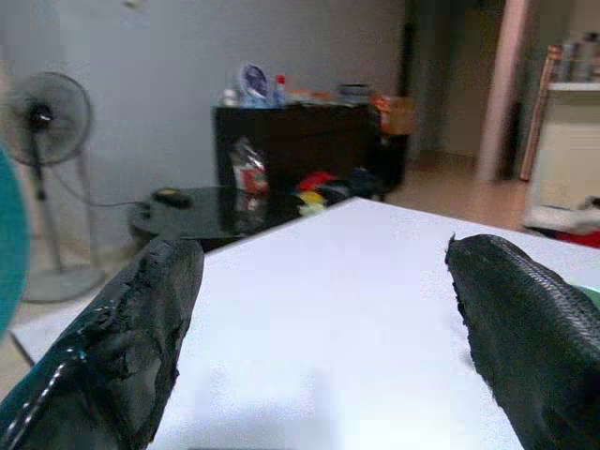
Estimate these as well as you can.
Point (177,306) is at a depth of 7.9 centimeters.
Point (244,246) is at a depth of 61.8 centimeters.
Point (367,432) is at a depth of 28.1 centimeters.
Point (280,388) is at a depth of 32.2 centimeters.
